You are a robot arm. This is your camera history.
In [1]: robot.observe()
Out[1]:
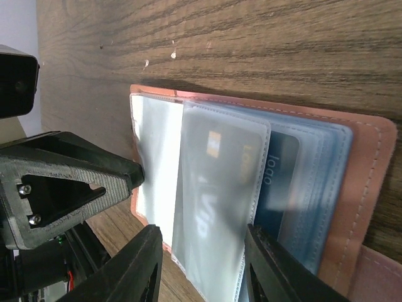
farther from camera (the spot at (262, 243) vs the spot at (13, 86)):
the spot at (13, 86)
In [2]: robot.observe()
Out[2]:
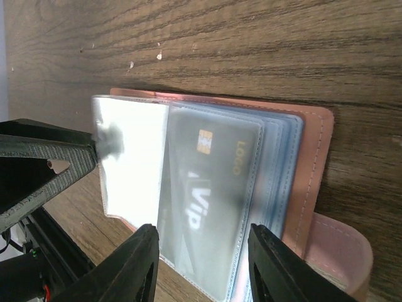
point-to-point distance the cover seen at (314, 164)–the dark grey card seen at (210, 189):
1.9 inches
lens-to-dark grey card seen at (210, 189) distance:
4.6 inches
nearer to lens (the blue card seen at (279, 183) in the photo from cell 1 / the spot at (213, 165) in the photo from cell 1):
the blue card seen at (279, 183) in the photo from cell 1
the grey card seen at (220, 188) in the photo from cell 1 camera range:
4.2 inches
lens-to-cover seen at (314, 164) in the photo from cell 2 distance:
3.7 inches
